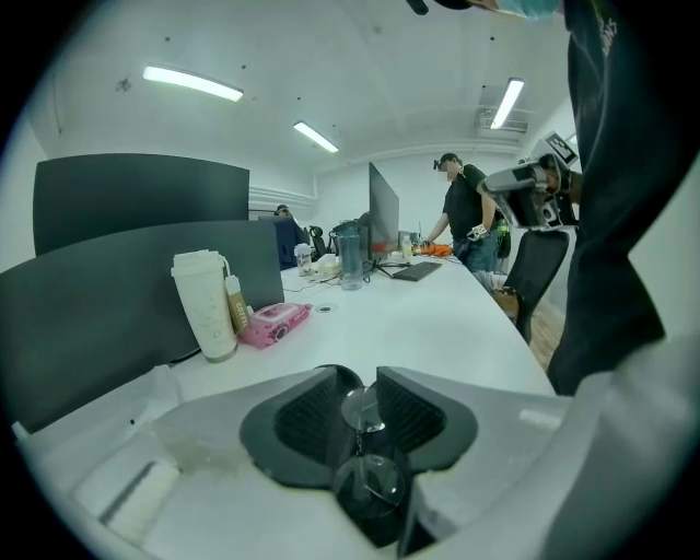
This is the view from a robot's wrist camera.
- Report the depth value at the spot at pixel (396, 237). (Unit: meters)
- Estimated at 1.068 meters.
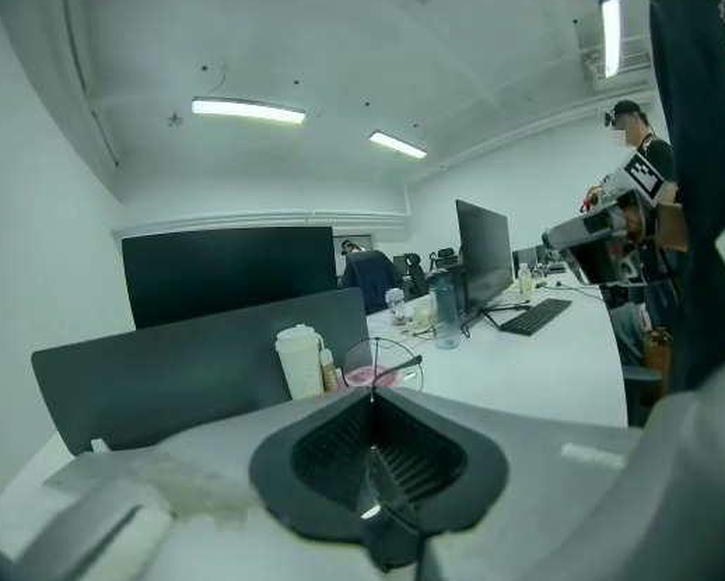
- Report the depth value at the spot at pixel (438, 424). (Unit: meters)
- Estimated at 0.067 meters.
